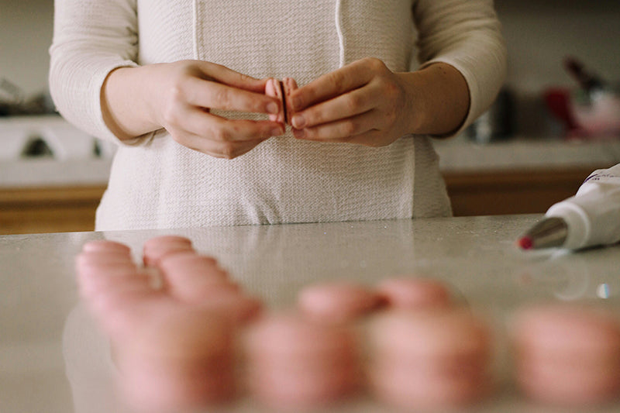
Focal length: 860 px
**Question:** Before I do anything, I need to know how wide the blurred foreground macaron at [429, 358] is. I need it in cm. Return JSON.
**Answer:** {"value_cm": 4.4}

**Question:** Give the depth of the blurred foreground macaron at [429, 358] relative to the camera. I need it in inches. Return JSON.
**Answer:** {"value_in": 12.4}

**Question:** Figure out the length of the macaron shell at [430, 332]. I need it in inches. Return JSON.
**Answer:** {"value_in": 1.8}

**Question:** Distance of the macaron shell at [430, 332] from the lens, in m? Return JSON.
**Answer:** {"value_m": 0.322}

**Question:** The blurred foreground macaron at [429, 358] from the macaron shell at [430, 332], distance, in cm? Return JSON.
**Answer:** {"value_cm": 1.1}

